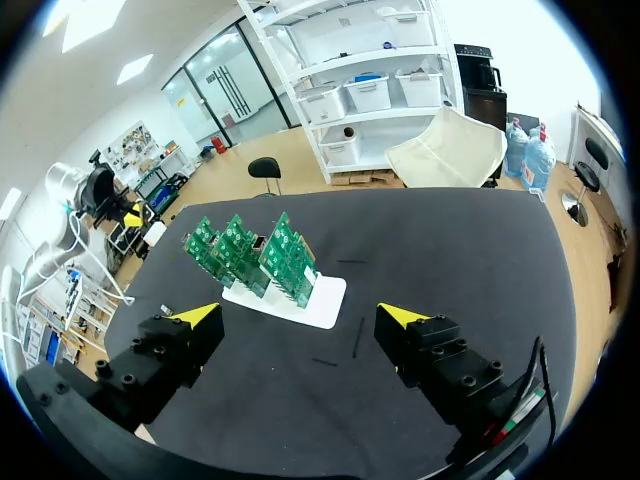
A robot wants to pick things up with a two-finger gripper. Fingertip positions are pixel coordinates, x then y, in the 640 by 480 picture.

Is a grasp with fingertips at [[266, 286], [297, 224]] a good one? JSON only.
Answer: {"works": true}

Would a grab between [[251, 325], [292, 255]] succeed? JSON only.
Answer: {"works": false, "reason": "finger_hits_object"}

